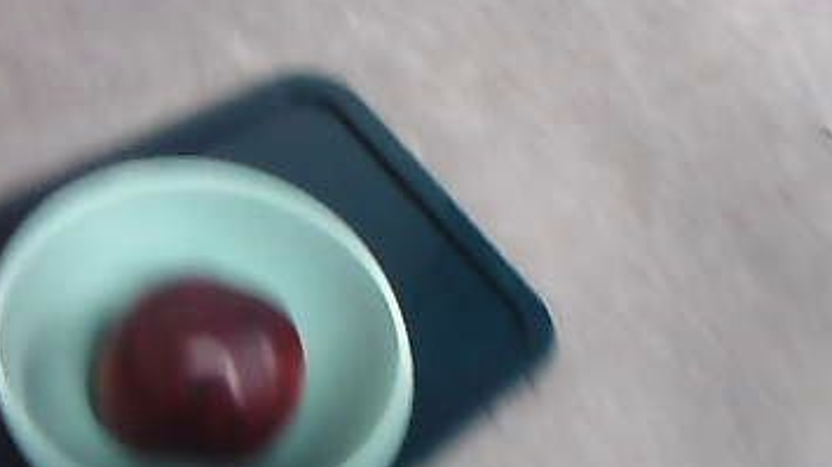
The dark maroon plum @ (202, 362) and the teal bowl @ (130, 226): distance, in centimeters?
5.7 cm
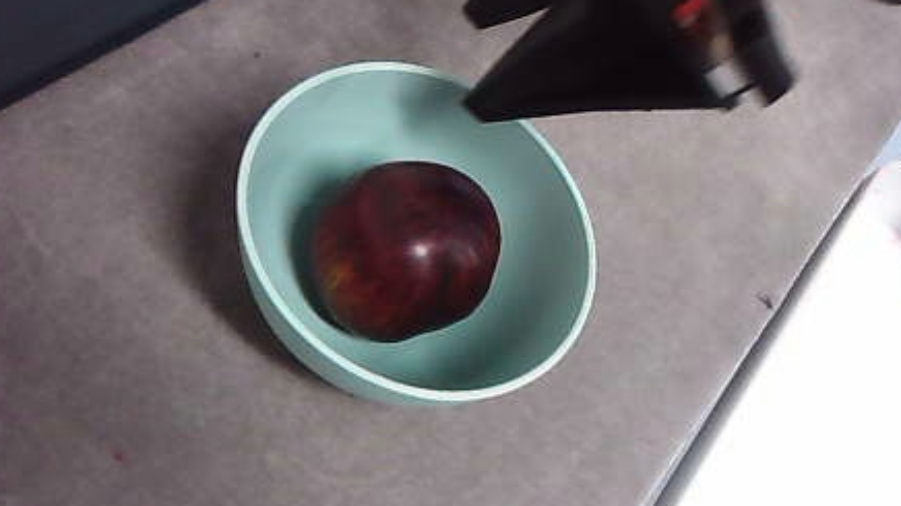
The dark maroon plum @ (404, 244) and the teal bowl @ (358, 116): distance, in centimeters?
6.3 cm
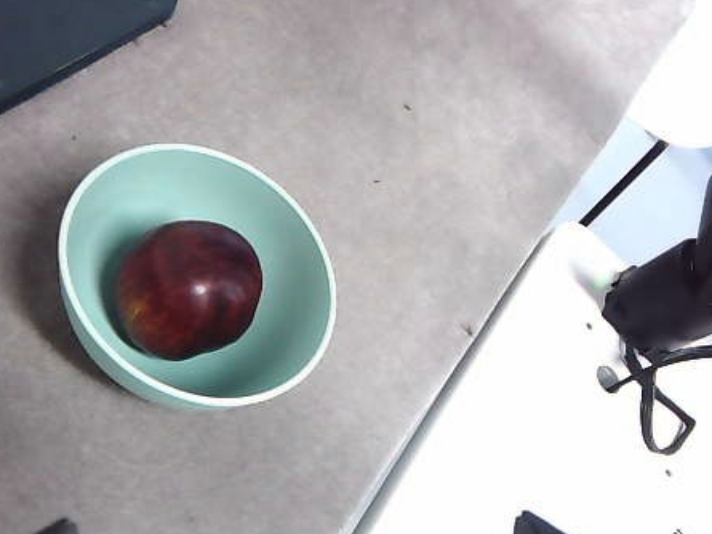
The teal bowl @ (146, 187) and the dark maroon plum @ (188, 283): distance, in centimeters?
6.6 cm
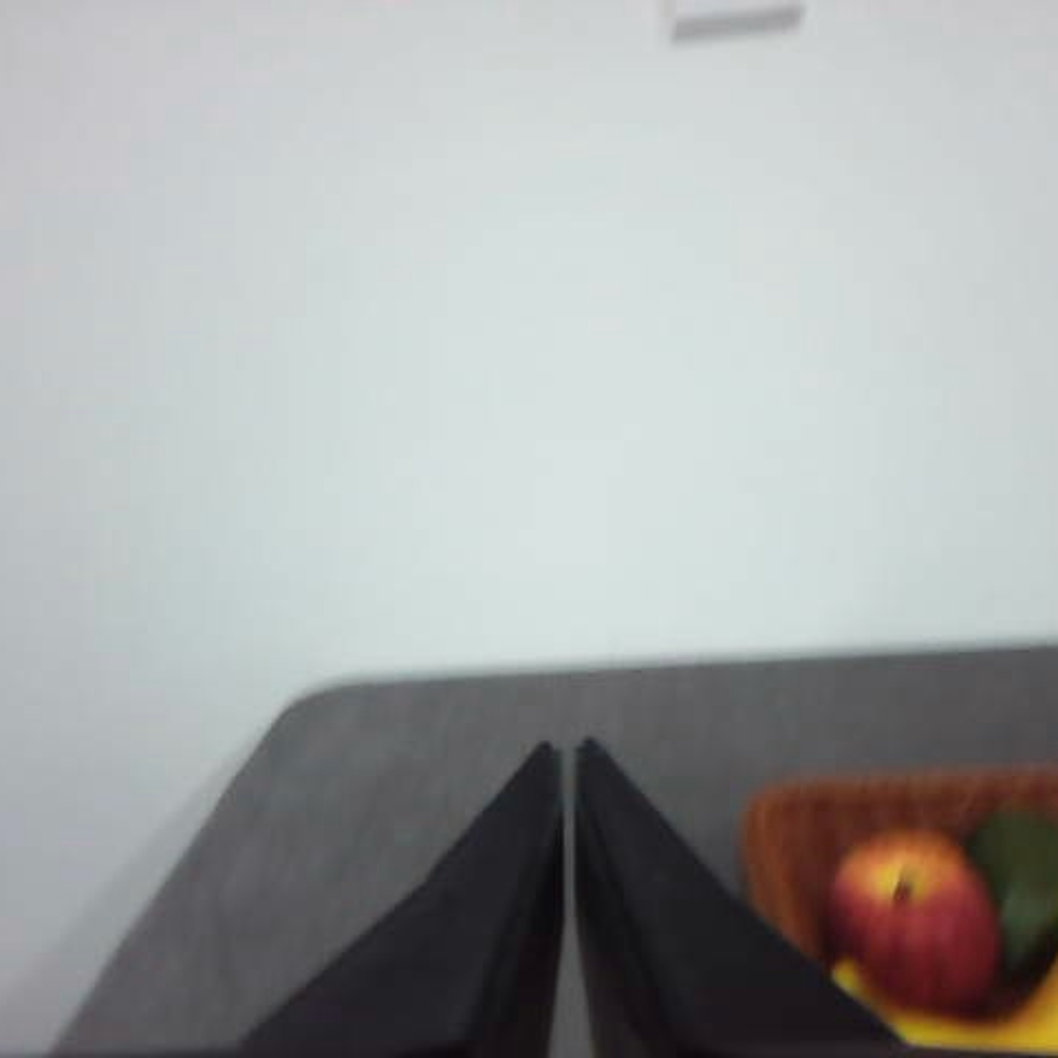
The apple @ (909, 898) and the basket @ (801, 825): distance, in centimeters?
9.4 cm
